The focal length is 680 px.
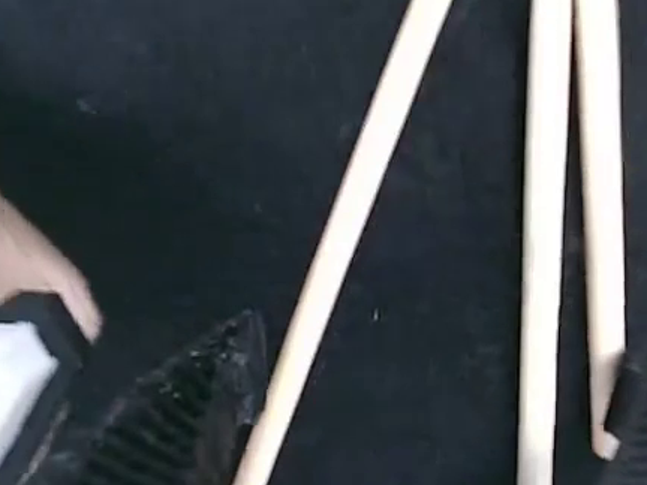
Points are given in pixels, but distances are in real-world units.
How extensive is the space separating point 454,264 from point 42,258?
7.3 cm

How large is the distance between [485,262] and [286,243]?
3.5 centimetres

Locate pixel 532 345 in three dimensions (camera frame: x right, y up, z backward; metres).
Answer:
(0.036, -0.018, -0.119)

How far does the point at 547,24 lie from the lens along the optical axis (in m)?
0.108

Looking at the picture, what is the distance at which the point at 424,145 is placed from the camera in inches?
4.48

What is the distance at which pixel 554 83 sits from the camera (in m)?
0.109

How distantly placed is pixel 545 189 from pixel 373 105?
3.1 cm

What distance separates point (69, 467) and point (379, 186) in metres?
0.064

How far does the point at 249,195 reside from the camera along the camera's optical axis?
0.117m

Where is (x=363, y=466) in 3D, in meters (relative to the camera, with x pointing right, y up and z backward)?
(0.007, -0.042, -0.127)

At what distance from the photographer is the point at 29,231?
0.396 ft

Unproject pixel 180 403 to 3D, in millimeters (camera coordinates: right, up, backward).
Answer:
(-22, -25, -104)

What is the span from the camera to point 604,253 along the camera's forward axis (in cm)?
11.5

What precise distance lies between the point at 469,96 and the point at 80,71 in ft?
0.213

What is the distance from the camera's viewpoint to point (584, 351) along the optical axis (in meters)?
0.120

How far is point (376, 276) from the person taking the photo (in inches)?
4.69

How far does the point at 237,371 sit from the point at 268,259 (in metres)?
0.020

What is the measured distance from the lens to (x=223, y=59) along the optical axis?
11.3cm
